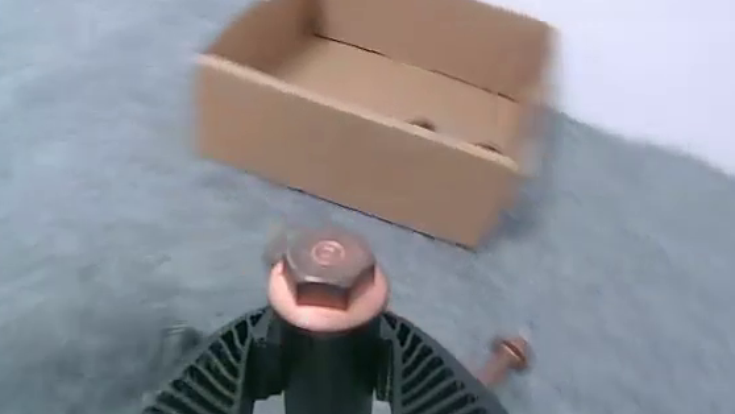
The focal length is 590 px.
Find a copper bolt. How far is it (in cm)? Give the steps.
Pixel: (510, 352)
Edge pixels: (503, 338), (503, 380)
Apparent size = 380 − 338 = 42 px
Real size ≈ 2.1 cm
Distance from the camera = focal length × real size / apparent size = 590 × 2.1 / 42 = 29.5 cm
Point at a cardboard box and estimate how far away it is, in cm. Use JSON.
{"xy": [314, 78], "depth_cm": 44.8}
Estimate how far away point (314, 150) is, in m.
0.34
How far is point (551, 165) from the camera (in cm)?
42.5
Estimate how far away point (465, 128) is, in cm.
43.5
